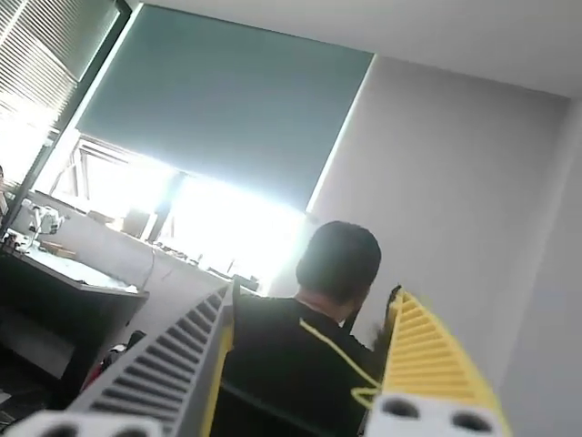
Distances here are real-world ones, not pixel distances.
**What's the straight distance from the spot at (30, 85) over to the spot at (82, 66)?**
Straight line: 1.0 feet.

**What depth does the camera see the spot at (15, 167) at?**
6.4 feet or so.

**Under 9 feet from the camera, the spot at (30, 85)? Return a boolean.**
true

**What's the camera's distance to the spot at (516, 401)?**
4.5 feet or so.

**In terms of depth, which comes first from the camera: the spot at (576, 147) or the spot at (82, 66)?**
The spot at (576, 147) is in front.

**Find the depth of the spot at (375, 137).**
Roughly 5.9 feet from the viewpoint.

